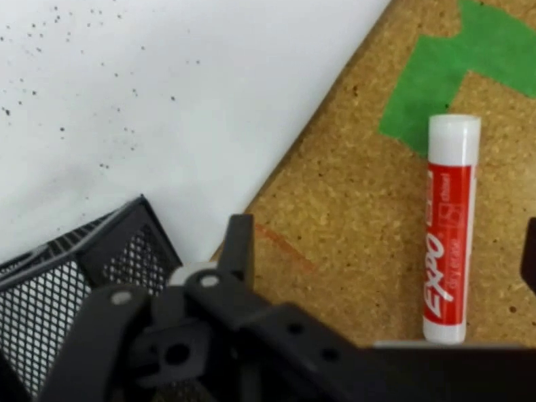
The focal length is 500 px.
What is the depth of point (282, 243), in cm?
20.1
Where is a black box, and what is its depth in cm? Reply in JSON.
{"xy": [9, 281], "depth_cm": 15.9}
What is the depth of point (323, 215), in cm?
19.8
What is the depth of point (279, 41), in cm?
18.0
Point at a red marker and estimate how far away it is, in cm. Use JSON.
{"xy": [450, 231], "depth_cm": 18.2}
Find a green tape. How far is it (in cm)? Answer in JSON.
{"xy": [513, 51], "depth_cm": 18.1}
